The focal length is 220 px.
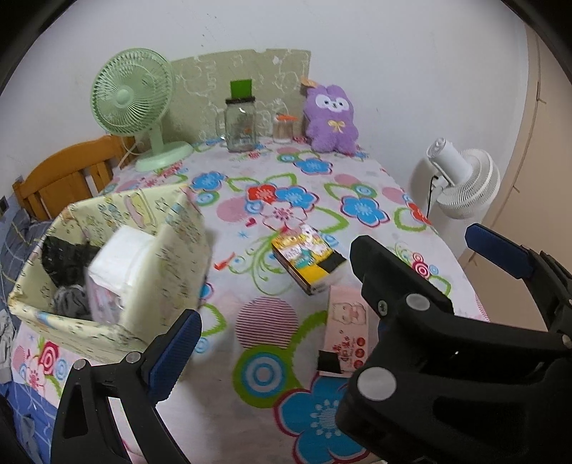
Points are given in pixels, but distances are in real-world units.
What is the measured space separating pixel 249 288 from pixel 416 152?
2.586 feet

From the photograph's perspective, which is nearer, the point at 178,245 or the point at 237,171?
the point at 178,245

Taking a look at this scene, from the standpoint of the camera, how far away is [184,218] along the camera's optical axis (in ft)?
0.556

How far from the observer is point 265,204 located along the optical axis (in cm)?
32.9

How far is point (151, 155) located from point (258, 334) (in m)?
0.554

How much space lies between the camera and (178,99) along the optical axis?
0.476 meters

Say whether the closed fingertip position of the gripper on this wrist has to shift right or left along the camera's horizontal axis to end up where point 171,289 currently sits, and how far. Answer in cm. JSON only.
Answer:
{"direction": "left", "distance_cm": 8.4}

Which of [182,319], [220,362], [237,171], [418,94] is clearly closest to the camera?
[182,319]

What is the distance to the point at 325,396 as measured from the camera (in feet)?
0.487

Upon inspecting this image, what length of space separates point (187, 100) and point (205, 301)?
1.972 feet

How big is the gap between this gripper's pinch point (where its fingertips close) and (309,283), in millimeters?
77

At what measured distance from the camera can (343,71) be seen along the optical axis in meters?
0.468

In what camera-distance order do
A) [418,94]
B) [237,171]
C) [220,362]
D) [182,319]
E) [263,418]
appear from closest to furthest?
1. [182,319]
2. [263,418]
3. [220,362]
4. [237,171]
5. [418,94]

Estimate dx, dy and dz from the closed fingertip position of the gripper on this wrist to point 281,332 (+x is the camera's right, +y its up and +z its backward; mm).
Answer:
(-6, -41, -60)

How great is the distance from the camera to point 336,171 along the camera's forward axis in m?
0.429

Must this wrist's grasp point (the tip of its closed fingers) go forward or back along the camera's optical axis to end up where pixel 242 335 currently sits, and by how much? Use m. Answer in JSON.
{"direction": "forward", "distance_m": 0.056}

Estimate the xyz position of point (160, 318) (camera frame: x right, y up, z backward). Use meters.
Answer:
(-0.083, -0.044, -0.120)

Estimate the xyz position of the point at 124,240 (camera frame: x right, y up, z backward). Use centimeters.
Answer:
(-16.2, 1.0, -17.4)

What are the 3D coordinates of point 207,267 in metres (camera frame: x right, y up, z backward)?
(-0.093, -0.020, -0.241)

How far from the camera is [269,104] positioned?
0.536 metres

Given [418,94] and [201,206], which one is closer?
[201,206]

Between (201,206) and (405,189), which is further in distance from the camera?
(405,189)

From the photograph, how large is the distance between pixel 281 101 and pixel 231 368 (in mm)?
646

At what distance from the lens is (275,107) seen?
21.44 inches

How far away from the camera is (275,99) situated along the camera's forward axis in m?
0.527

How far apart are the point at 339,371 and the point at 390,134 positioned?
29.06 inches

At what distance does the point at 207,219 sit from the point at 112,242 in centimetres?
15.1
